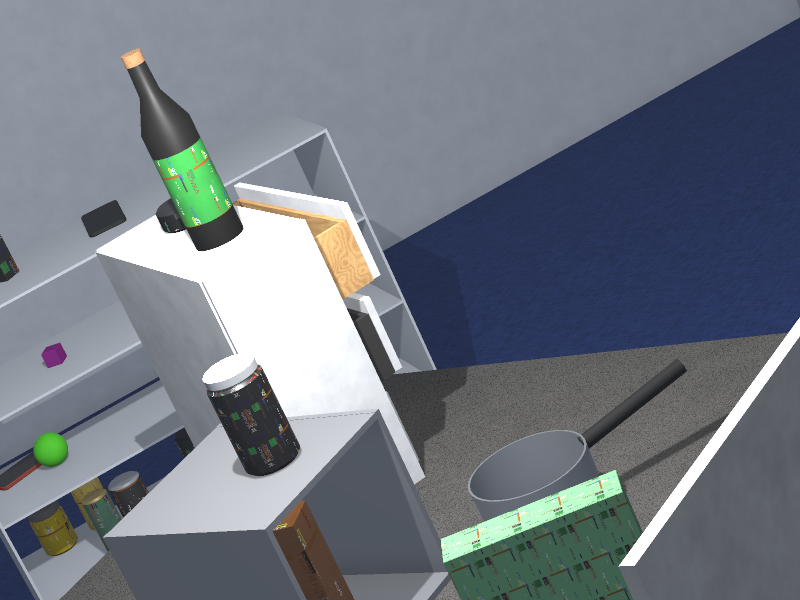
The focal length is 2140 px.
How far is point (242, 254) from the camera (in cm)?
300.3
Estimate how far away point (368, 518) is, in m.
2.892
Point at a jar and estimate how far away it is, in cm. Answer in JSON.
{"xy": [251, 414], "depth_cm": 270.1}
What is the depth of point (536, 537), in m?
2.550
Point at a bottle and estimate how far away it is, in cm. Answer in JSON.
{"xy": [182, 161], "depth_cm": 303.6}
